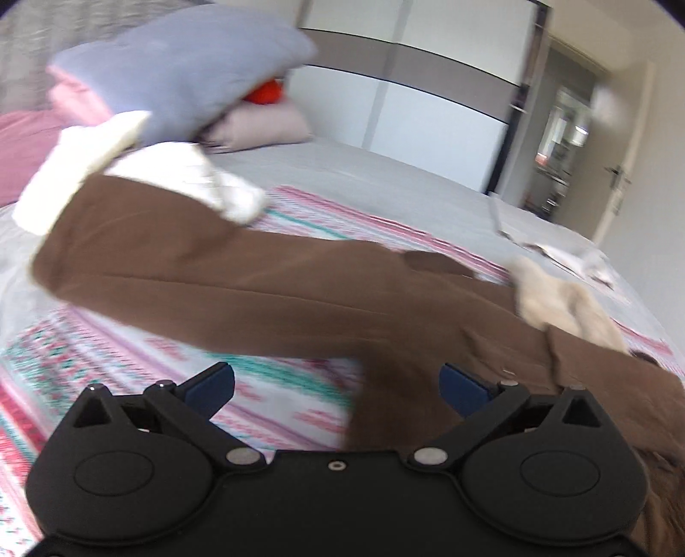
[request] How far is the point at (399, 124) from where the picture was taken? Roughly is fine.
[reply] Close to 194 cm.
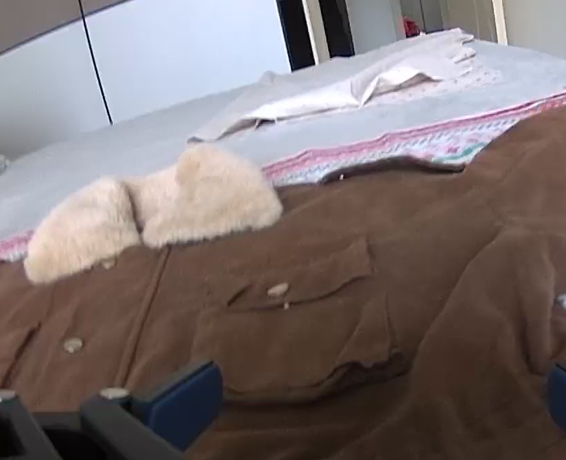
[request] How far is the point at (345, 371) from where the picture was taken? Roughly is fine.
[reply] Close to 23 cm.
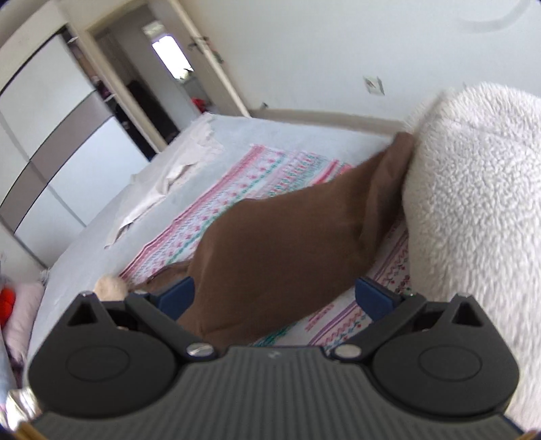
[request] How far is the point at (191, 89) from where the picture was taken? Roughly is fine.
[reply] Close to 366 cm.
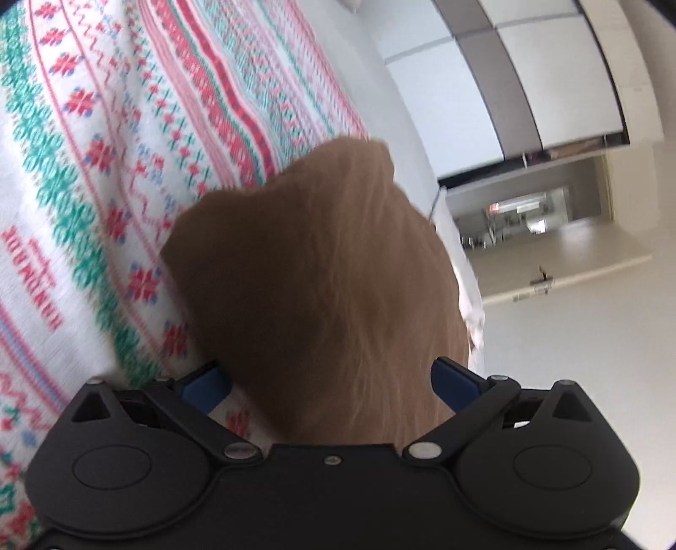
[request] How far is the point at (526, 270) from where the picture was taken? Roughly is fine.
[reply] Close to 213 cm.
